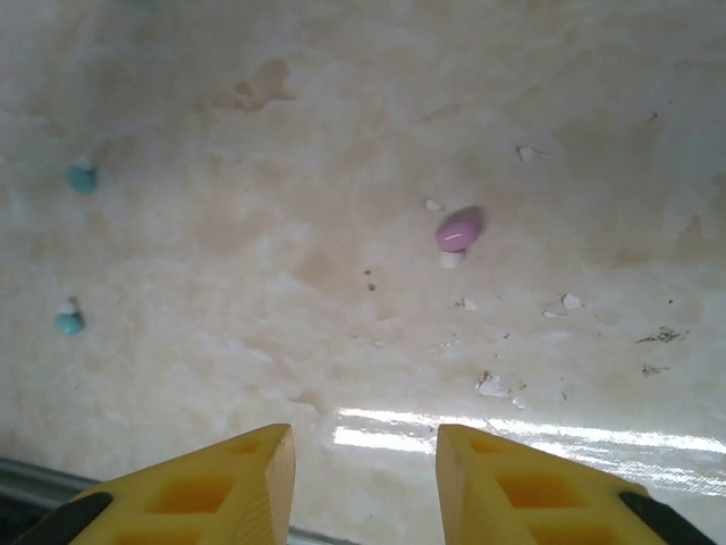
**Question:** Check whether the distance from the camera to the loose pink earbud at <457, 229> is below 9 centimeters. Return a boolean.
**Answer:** False

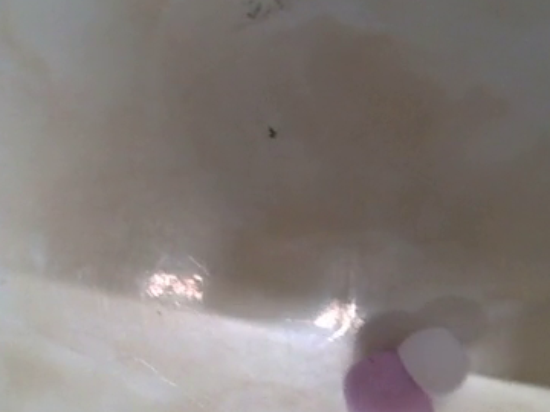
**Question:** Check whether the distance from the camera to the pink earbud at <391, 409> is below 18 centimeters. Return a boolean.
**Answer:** True

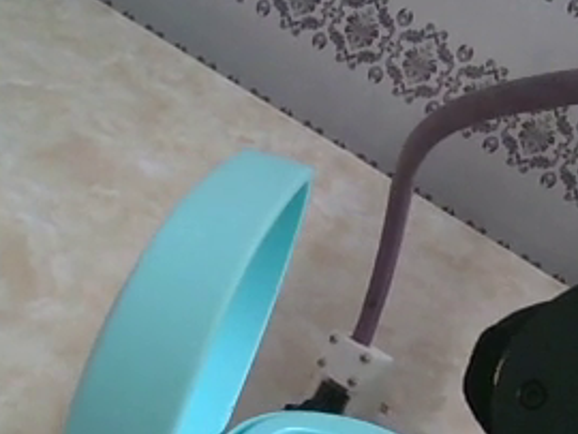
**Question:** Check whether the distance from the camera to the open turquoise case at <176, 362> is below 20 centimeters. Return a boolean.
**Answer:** True

